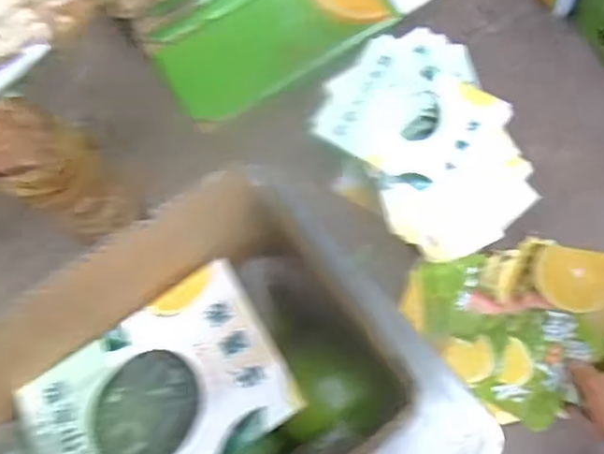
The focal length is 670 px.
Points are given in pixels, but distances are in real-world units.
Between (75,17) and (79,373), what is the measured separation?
21.8cm

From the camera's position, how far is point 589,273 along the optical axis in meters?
0.566

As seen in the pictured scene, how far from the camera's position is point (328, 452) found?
1.179 ft

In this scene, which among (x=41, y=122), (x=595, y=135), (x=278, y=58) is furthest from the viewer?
(x=278, y=58)

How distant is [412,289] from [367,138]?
0.158 metres

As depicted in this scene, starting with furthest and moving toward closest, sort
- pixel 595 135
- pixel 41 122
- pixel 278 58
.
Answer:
pixel 278 58
pixel 595 135
pixel 41 122

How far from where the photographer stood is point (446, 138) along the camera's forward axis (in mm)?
602

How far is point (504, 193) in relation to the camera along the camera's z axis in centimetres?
64.0

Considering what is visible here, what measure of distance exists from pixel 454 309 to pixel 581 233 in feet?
0.511

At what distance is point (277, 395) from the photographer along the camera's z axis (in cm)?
36.8

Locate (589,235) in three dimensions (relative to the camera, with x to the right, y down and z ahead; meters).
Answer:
(0.299, 0.009, 0.658)

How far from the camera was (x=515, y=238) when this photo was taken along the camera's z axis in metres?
0.663

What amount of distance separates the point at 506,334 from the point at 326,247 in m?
0.194

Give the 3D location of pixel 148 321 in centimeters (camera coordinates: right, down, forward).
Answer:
(-8.9, 5.7, 42.0)

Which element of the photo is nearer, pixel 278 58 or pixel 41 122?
pixel 41 122

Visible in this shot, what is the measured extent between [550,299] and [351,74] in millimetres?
284

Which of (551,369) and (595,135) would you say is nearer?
(551,369)

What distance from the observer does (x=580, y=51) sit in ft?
2.309

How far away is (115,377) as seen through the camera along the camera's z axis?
416 millimetres

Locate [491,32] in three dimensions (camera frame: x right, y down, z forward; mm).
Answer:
(213, -218, 731)

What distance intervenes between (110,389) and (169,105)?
15.97 inches

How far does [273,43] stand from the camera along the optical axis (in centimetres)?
76.4
